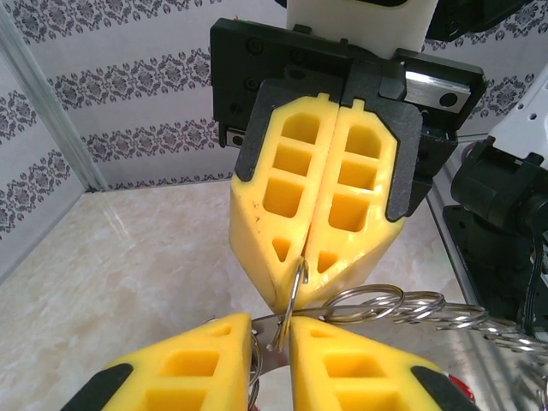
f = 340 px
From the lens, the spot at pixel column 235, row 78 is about 13.0 centimetres away.
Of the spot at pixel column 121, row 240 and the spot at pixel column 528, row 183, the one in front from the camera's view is the spot at pixel column 528, row 183.
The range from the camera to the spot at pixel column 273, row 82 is 11.0 centimetres.
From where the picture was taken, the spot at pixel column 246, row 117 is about 14.4 centimetres away.
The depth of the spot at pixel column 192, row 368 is 7.3 centimetres.
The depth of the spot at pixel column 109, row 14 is 59.8 centimetres.
